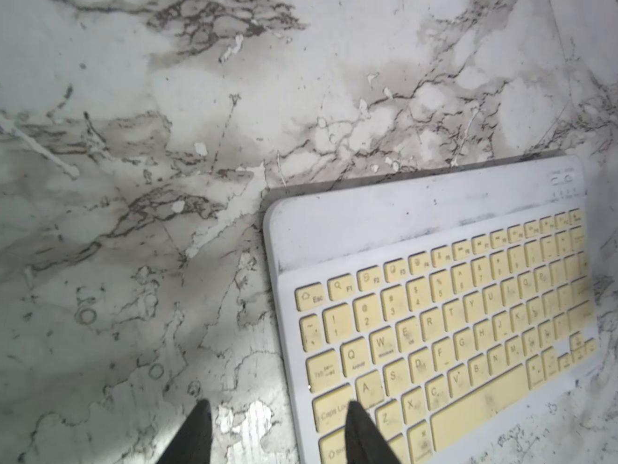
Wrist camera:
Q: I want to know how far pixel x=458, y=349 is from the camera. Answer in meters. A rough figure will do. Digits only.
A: 0.18
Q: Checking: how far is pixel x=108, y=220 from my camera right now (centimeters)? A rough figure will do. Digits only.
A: 10
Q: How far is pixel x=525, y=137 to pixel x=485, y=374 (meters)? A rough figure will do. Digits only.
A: 0.14
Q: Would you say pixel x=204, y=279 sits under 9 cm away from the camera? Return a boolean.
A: false
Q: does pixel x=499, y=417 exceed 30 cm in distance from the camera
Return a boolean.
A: false
